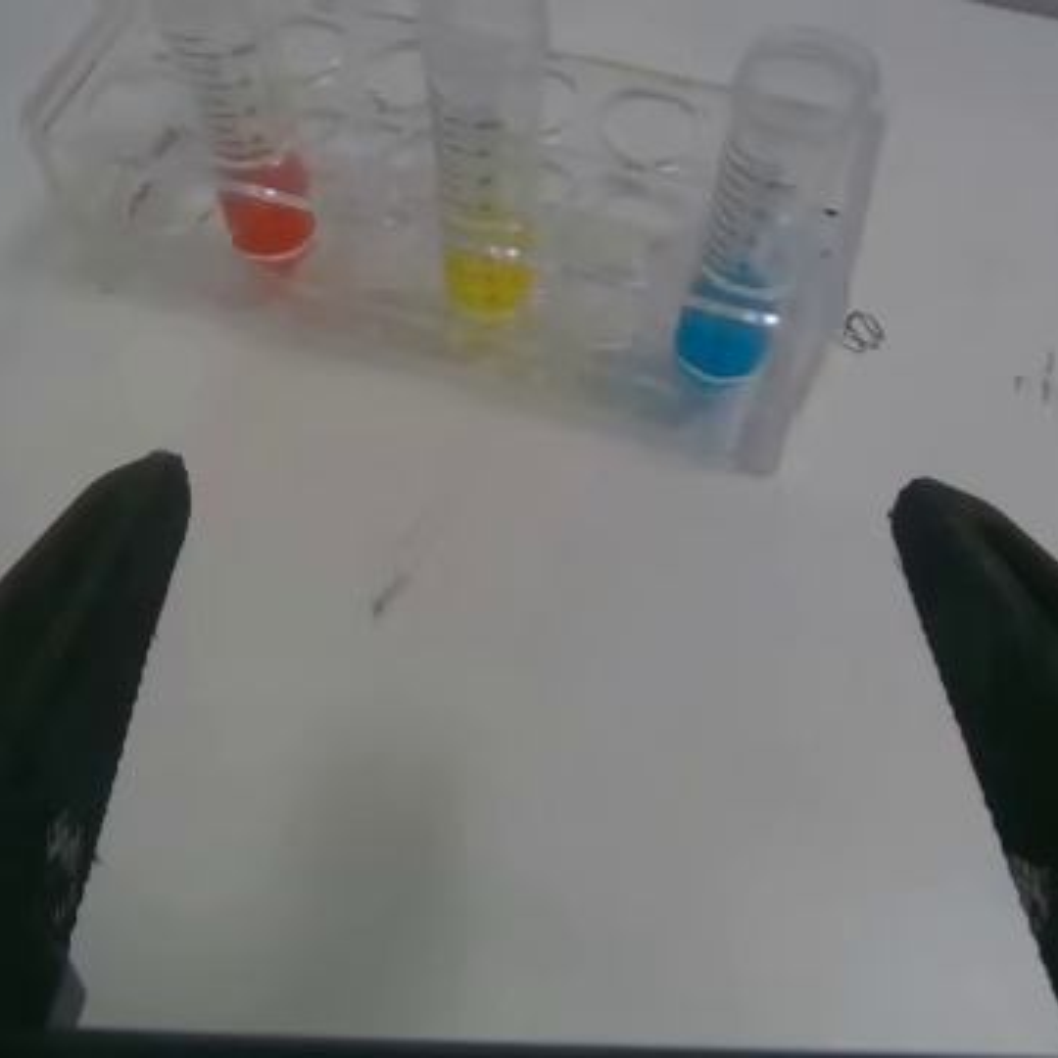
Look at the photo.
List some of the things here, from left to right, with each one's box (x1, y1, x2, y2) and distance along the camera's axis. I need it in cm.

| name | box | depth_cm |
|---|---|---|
| clear plastic tube rack | [24, 0, 885, 473] | 32.6 |
| tube with red liquid | [156, 0, 317, 273] | 28.2 |
| tube with yellow liquid | [420, 0, 550, 329] | 22.4 |
| tube with blue liquid | [673, 29, 879, 388] | 21.0 |

